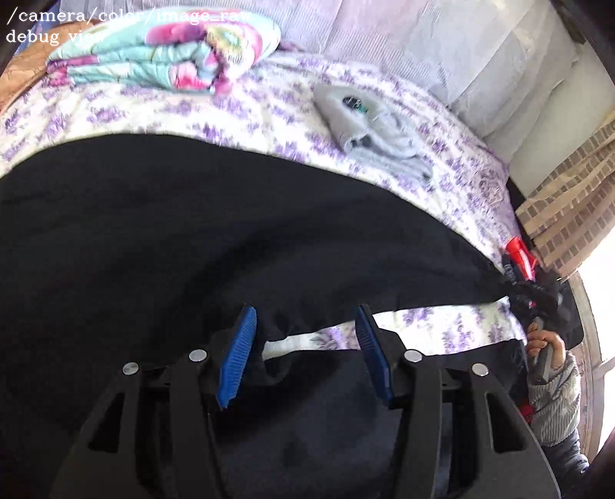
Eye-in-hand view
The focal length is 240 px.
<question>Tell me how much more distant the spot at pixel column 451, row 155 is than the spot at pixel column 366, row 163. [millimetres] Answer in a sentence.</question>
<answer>The extra depth of the spot at pixel column 451, row 155 over the spot at pixel column 366, row 163 is 216 mm.</answer>
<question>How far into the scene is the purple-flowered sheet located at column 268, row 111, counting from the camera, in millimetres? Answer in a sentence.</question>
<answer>In camera coordinates, the purple-flowered sheet located at column 268, row 111 has a depth of 313 mm.</answer>
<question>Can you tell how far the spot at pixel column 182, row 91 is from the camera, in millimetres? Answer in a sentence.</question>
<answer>Relative to the camera, the spot at pixel column 182, row 91 sits at a depth of 245 mm.</answer>
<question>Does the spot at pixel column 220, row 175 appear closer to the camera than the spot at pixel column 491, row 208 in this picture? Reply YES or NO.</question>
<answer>YES</answer>
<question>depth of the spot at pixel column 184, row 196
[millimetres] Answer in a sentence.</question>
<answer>In this image, the depth of the spot at pixel column 184, row 196 is roughly 148 mm.</answer>
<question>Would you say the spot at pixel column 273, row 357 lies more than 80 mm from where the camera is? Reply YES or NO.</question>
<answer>YES</answer>
